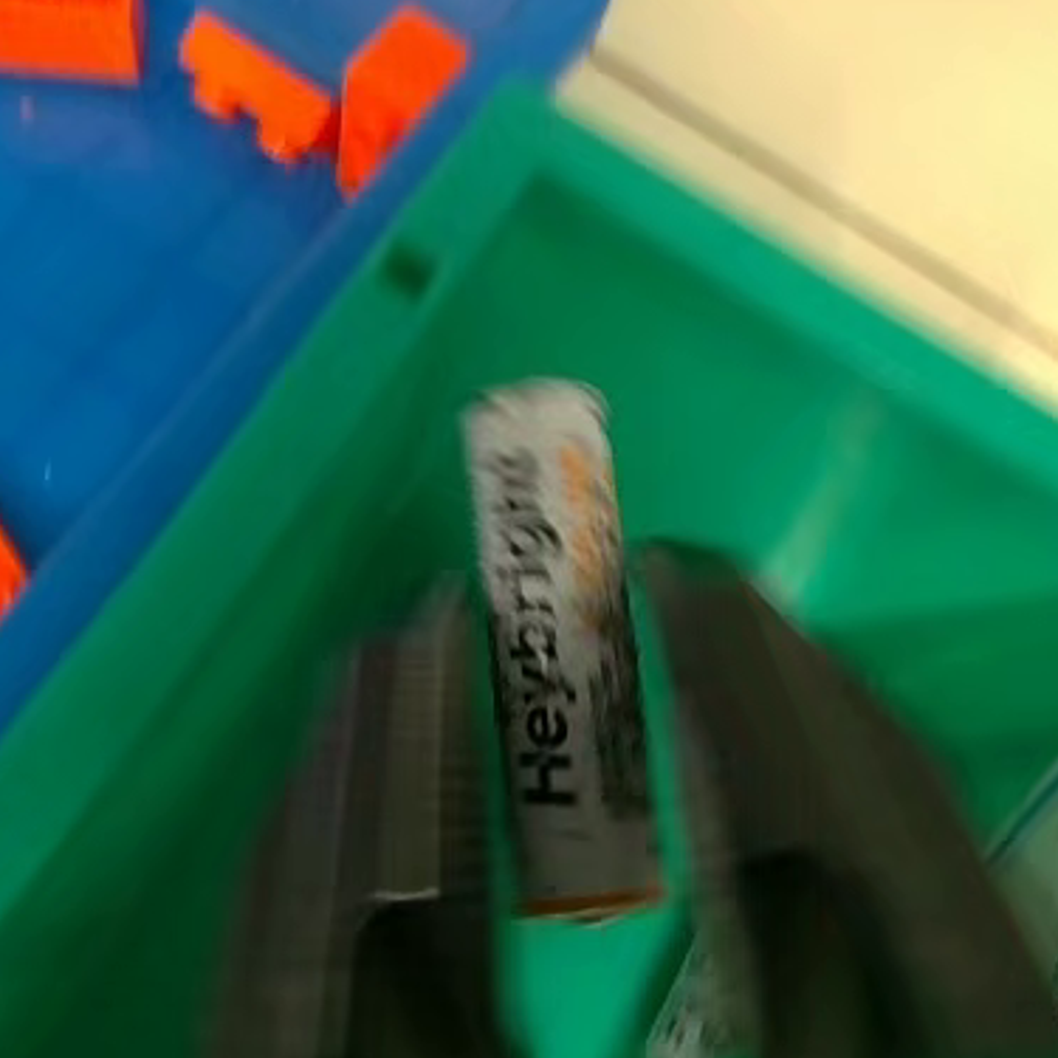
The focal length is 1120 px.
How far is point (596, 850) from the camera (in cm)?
9.7
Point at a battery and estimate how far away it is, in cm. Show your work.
Pixel: (554, 650)
Endpoints: (529, 379), (593, 917)
Size in pixels = sqrt((593 - 529)^2 + (917 - 379)^2) = 542 px
True size ≈ 5.2 cm
Distance from the camera = focal length * true size / size in pixels = 1120 * 5.2 / 542 = 10.7 cm
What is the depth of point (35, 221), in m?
0.205
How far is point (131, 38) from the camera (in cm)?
20.8
